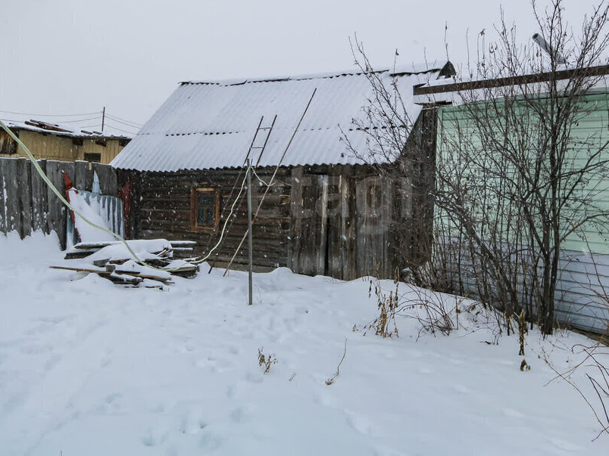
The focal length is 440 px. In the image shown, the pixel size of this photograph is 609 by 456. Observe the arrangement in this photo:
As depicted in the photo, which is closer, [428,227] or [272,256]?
[428,227]

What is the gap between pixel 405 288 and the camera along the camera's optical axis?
6.62m

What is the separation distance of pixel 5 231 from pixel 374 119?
712 cm

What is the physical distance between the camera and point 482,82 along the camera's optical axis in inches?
217

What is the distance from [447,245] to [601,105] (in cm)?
260

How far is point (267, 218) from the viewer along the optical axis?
9.49m

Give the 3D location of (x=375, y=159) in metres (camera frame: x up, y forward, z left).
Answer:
(1.19, 7.68, -1.23)

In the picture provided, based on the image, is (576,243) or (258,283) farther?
(258,283)

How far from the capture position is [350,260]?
8455 millimetres

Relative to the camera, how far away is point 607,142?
4466mm

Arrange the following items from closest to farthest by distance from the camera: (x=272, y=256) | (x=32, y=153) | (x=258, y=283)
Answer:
(x=258, y=283), (x=272, y=256), (x=32, y=153)

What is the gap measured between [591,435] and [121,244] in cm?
701

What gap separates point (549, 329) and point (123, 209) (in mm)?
9669

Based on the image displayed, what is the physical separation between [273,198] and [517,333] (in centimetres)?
577

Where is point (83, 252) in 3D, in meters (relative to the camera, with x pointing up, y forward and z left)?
(-0.42, 7.69, 3.69)

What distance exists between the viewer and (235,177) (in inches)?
391

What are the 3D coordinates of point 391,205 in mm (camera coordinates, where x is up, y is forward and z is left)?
(412, 7990, -1576)

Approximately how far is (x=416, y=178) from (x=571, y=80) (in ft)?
6.52

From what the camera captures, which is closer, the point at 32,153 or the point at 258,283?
the point at 258,283

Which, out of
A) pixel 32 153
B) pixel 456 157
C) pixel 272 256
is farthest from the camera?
pixel 32 153

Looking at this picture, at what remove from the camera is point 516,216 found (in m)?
5.48

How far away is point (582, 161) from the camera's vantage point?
5431mm

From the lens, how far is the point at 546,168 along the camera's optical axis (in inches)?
189
